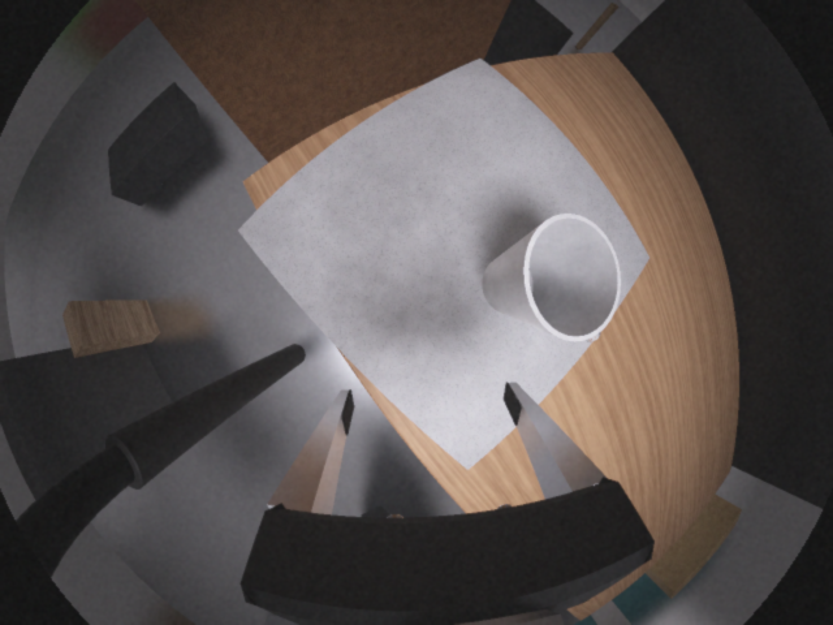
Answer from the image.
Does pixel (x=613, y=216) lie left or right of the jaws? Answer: right
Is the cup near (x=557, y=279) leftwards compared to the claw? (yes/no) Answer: no
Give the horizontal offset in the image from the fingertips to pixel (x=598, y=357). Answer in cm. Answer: 20.4 cm to the right
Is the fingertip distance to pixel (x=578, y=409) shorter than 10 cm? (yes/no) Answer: no
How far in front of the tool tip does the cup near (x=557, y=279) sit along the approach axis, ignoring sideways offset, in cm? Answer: approximately 7.6 cm
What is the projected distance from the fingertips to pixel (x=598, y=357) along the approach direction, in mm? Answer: approximately 97 mm
